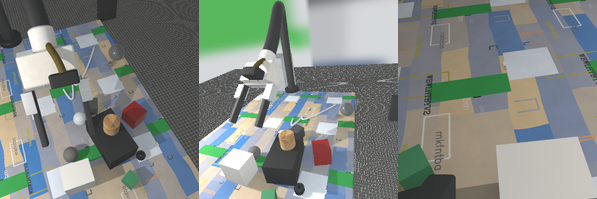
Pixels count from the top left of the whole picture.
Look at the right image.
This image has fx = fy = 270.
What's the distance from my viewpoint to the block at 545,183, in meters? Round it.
0.20 m
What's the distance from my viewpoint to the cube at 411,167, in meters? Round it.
0.25 m
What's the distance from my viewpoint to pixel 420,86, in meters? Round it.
0.38 m
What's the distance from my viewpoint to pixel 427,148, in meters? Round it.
0.30 m
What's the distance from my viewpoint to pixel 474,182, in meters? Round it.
0.27 m
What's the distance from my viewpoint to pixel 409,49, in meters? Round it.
0.45 m
